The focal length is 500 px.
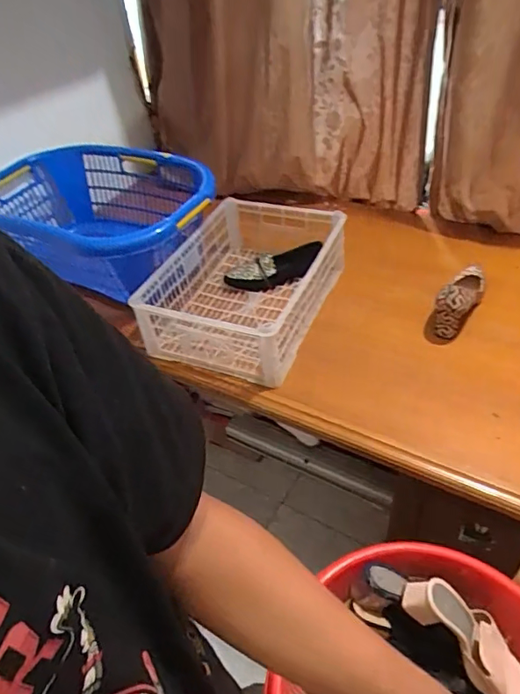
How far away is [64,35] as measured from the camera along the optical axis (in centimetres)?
130.9

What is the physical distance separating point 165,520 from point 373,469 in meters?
1.254

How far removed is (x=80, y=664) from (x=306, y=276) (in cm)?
99.1

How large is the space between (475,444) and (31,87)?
4.544 ft

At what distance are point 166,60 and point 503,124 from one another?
1029mm

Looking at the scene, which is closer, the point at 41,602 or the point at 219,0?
the point at 41,602

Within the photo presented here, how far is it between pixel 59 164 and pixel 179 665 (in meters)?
1.314

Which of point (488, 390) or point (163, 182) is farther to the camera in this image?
point (163, 182)

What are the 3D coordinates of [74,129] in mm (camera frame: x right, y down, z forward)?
(-539, -631, 1461)

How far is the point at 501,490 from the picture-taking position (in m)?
0.772

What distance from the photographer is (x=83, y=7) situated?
1.309 m

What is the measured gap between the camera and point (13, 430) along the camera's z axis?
0.232 metres

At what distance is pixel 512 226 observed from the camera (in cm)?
121.8

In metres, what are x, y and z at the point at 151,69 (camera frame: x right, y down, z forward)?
(-0.340, -0.869, 1.578)

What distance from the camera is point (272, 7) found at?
1.182 m

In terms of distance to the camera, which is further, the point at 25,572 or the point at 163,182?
the point at 163,182

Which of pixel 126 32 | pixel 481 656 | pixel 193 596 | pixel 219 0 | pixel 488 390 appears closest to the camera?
pixel 193 596

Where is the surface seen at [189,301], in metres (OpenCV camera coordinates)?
(-0.161, -0.103, 1.149)

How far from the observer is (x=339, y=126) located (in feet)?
4.134

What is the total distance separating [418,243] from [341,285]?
0.749 feet

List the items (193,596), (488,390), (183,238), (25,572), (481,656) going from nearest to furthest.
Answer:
(25,572), (193,596), (481,656), (488,390), (183,238)

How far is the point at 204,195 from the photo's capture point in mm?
1136

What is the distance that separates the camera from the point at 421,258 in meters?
1.195
